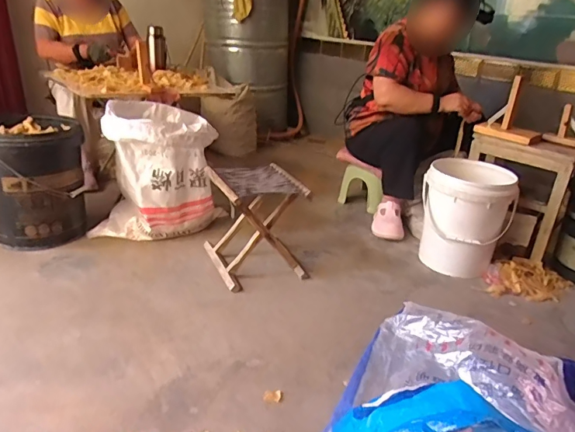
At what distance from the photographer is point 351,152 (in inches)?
75.07

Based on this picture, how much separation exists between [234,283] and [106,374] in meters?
0.435

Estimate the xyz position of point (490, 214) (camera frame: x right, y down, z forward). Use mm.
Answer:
(658, -6, 1382)

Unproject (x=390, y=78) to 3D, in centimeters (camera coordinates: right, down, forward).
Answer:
(38.5, -51.3, 162.0)

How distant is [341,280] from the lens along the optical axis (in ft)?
4.798

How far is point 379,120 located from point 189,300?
1031 millimetres

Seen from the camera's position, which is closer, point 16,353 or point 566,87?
point 16,353

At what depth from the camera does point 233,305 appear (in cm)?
128.2

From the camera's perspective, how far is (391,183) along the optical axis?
1923mm

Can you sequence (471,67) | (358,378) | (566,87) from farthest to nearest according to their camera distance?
(471,67) > (566,87) > (358,378)

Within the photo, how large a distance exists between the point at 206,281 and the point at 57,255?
50.6 cm

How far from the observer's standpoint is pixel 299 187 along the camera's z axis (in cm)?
133.7

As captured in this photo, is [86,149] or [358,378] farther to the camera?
[86,149]

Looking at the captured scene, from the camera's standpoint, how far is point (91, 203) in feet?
6.554

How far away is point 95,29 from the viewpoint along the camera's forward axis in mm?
2191

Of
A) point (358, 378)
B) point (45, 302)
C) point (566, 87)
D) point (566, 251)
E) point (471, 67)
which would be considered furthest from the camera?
point (471, 67)

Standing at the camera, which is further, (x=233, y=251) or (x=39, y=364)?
(x=233, y=251)

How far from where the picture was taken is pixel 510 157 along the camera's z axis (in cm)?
151.4

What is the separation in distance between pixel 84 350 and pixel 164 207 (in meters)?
0.580

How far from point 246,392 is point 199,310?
13.28 inches

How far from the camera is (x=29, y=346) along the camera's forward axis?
110.4 cm

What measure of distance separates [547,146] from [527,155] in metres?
0.083

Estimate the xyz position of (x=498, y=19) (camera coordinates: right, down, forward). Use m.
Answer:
(1.000, -0.928, 2.021)
